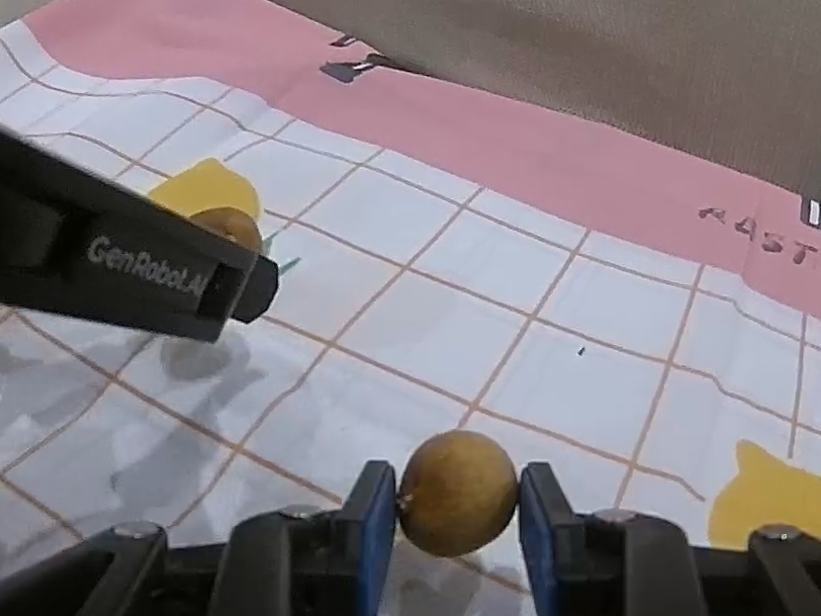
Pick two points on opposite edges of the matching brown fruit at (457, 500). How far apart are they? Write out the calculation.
True size ≈ 2.4 cm
Edges: (451, 557), (465, 429)
Size in pixels = sqrt((465 - 451)^2 + (557 - 429)^2) = 129 px
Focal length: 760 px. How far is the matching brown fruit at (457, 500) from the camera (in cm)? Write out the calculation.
Distance = focal length * true size / size in pixels = 760 * 2.4 / 129 = 14.1 cm
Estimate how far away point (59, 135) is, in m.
0.315
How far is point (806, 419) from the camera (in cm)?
23.3
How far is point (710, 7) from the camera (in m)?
0.376
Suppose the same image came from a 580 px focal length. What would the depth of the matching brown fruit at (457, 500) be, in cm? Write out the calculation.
Distance = focal length * true size / size in pixels = 580 * 2.4 / 129 = 10.8 cm
